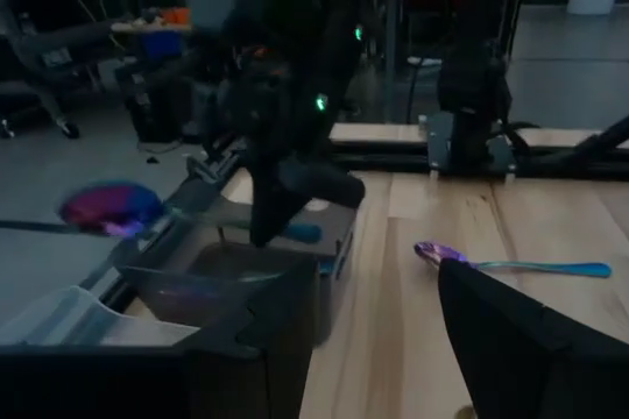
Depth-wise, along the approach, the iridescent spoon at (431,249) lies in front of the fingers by 26.6 cm.
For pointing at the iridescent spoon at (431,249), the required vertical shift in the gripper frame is down.
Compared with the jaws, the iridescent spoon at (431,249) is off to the right.
